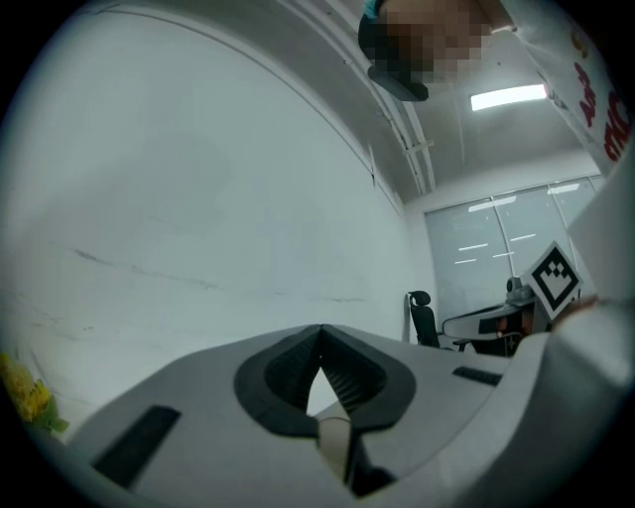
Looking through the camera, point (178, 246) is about 9.0 inches away.
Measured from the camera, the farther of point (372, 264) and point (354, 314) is point (372, 264).
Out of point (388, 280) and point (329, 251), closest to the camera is point (329, 251).
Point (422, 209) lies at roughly 79.7 inches from the camera.
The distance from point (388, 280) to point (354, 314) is 21.1 inches.
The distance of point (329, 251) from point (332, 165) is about 18.7 inches.
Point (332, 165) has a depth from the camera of 28.0 inches.
